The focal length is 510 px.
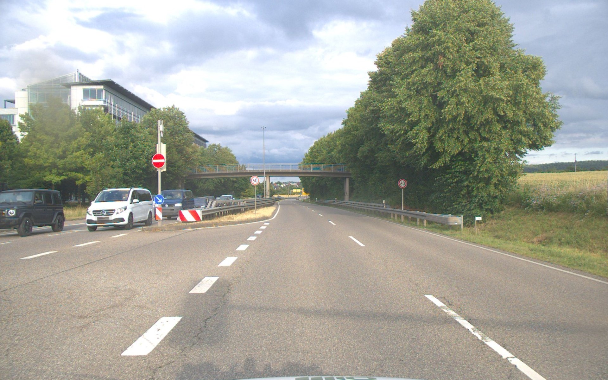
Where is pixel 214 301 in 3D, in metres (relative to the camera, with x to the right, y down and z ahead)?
(-1.36, 1.56, 7.30)

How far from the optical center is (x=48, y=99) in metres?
56.7

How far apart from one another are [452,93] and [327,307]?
20956mm

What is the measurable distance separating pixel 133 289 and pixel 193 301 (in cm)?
151

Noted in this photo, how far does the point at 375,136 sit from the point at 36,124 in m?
36.8

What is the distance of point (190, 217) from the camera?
82.6ft

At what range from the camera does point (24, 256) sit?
1307 cm

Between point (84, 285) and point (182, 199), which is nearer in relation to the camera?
point (84, 285)

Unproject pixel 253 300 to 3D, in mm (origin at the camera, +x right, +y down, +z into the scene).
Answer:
(-795, 1565, 7382)

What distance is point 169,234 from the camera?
18956 millimetres

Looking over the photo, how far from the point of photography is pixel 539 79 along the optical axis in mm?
29209

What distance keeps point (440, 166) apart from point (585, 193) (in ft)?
37.7

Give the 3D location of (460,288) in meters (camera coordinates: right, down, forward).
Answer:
(2.52, 1.61, 8.49)

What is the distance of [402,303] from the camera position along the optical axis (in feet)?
23.9

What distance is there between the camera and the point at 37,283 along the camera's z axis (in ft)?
28.8

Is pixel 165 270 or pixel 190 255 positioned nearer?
pixel 165 270

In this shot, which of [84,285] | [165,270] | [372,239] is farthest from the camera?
[372,239]

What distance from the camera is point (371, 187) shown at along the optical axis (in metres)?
68.8

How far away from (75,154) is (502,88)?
4760 centimetres

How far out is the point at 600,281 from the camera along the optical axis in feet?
30.8

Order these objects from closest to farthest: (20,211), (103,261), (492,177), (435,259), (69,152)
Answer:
(103,261) → (435,259) → (20,211) → (492,177) → (69,152)

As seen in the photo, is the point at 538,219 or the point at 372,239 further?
the point at 538,219

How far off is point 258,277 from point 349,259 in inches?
136
